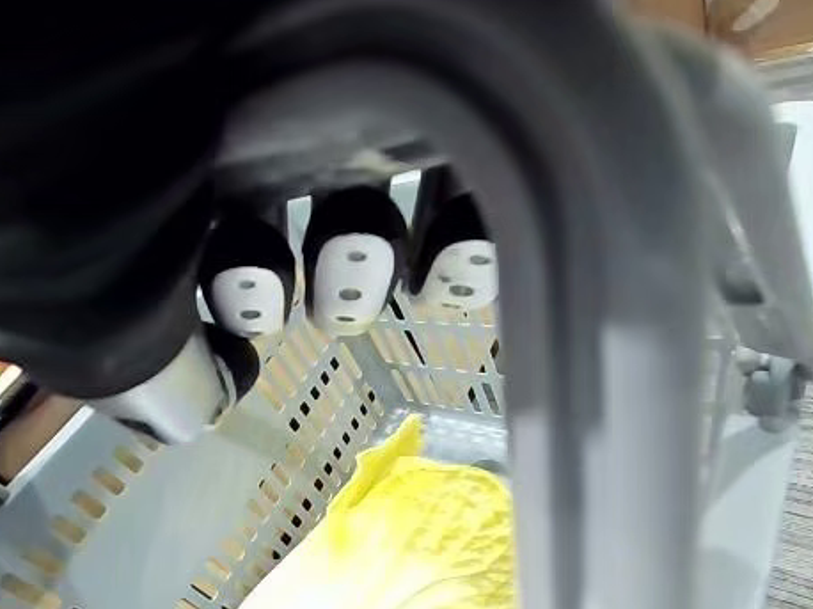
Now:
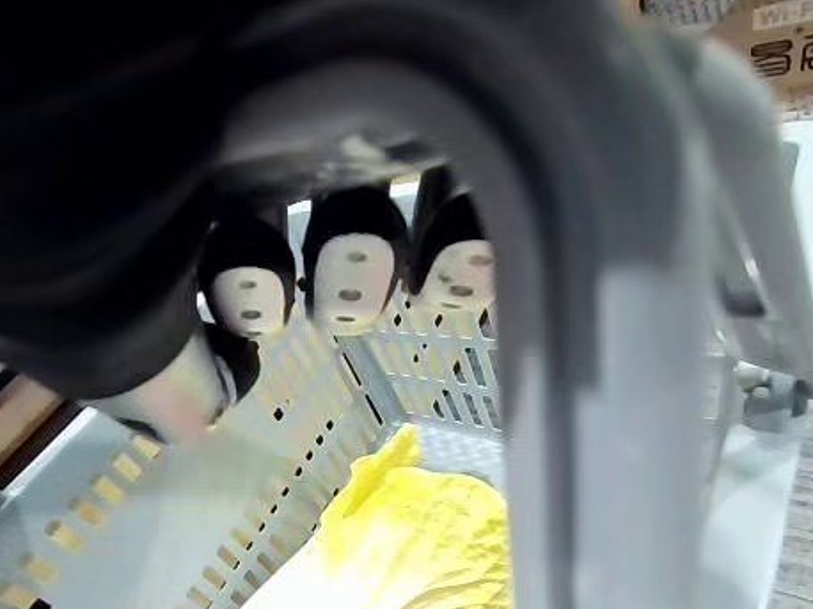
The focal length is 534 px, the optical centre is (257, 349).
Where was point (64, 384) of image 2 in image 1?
on the gripper
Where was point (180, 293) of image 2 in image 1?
on the gripper
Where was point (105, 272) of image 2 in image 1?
on the gripper
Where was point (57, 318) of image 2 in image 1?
on the gripper
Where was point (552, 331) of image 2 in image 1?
on the gripper
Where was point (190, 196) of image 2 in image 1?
on the gripper
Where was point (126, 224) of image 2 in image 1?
on the gripper
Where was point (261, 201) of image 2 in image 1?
on the gripper
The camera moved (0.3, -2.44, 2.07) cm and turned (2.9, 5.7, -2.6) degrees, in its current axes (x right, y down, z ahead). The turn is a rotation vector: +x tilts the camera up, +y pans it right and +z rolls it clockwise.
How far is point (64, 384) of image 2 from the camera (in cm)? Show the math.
Same point in image 1: it moves with the camera, so can't triangulate
Depth by eye ~ 7.7 cm
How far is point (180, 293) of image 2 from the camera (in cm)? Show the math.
Same point in image 1: it moves with the camera, so can't triangulate
Depth by eye ~ 7.4 cm
